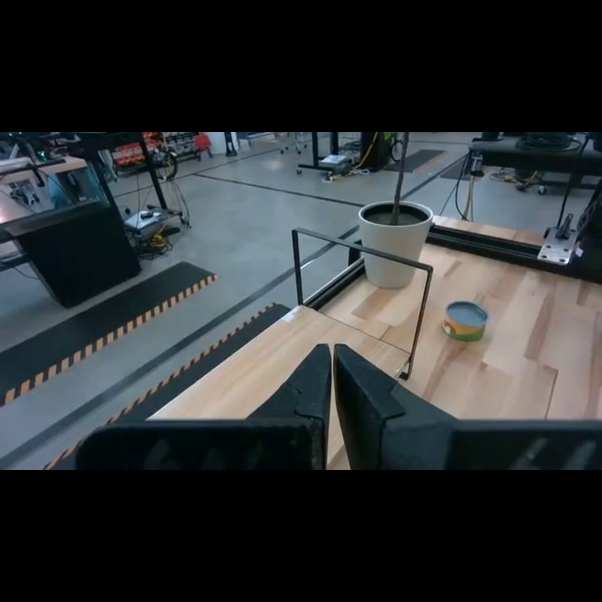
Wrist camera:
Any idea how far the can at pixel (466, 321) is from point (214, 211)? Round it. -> 364cm.
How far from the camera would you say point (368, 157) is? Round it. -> 446cm.
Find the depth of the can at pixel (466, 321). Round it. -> 47cm.
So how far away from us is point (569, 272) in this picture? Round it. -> 60cm.
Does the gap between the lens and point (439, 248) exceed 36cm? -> Yes.
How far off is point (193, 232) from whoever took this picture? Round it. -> 318cm.
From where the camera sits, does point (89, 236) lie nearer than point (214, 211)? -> Yes.
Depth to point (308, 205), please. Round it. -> 359cm.
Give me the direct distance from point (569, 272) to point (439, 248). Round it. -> 25cm.
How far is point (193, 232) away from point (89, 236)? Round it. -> 111cm.
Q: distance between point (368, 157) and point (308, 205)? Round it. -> 159cm.
